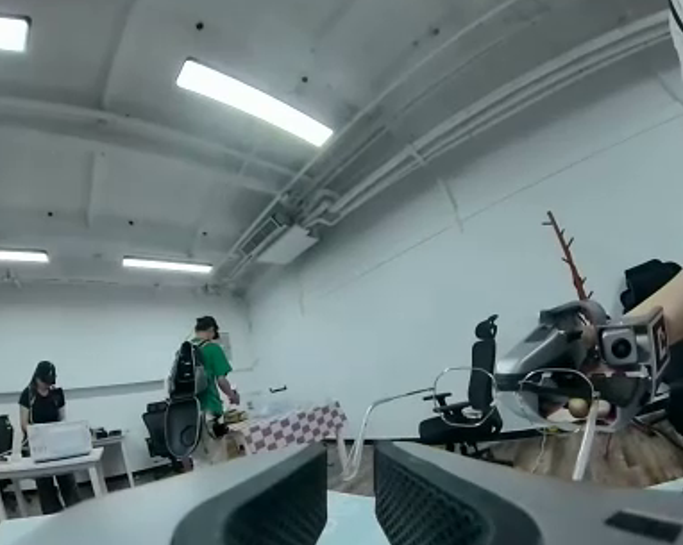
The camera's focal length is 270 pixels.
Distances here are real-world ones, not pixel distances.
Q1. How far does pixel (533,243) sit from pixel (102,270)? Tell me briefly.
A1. Roughly 5.34 metres.

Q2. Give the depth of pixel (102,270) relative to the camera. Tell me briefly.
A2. Approximately 3.23 metres.

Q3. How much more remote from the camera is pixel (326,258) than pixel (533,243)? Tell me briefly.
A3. 1.66 metres more distance.

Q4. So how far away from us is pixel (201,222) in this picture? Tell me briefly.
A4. It's 3.62 metres away.

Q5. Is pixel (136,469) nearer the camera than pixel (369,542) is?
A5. No.

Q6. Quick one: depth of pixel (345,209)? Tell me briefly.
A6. That's 3.25 metres.

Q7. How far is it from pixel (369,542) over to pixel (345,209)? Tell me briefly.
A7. Around 3.19 metres.

